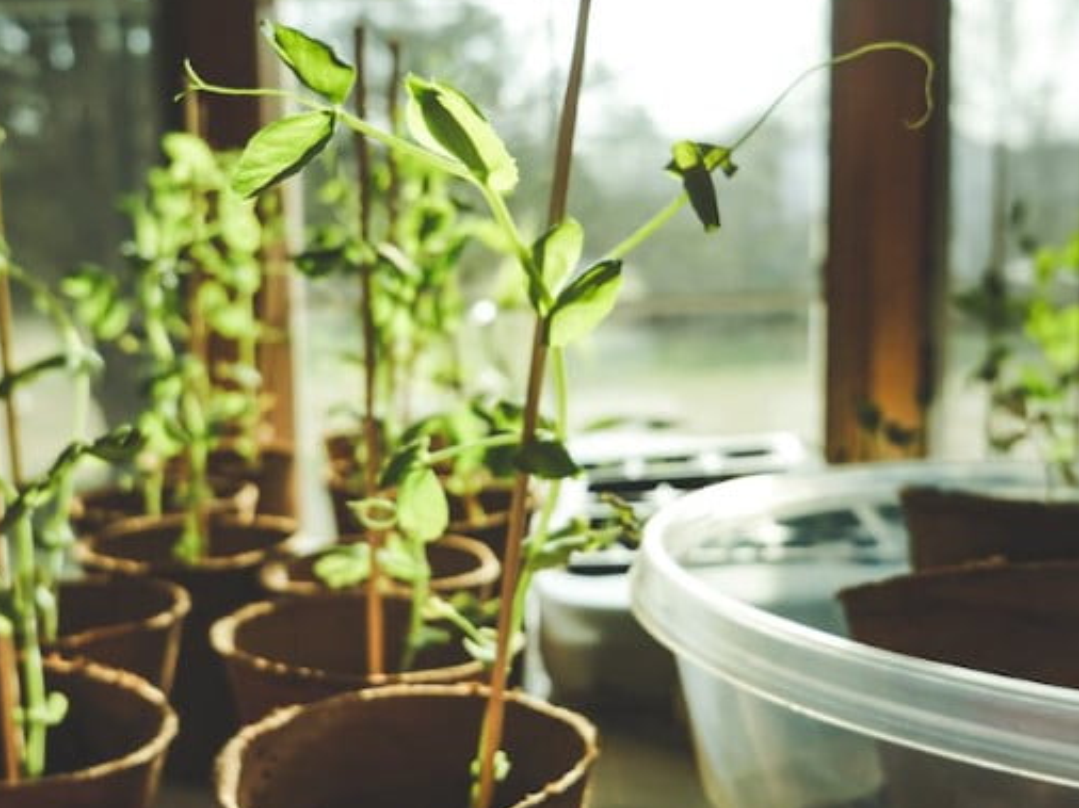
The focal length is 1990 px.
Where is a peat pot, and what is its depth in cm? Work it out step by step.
Position in the image: (323, 651)
Opposite edges: (216, 651), (478, 661)
Apparent span = sqrt((478 - 216)^2 + (661 - 651)^2) = 262 px
Actual span ≈ 7.2 cm
Depth = focal length * actual span / apparent span = 1990 * 7.2 / 262 = 54.7 cm
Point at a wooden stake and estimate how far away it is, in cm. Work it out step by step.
Position in the image: (369, 359)
Opposite edges: (357, 26), (376, 672)
Apparent span = sqrt((376 - 357)^2 + (672 - 26)^2) = 646 px
Actual span ≈ 16.7 cm
Depth = focal length * actual span / apparent span = 1990 * 16.7 / 646 = 51.4 cm
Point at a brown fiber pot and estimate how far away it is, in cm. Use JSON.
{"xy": [84, 625], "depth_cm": 59.1}
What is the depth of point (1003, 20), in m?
0.76
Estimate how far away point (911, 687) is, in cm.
38.2
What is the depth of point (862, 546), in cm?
53.0
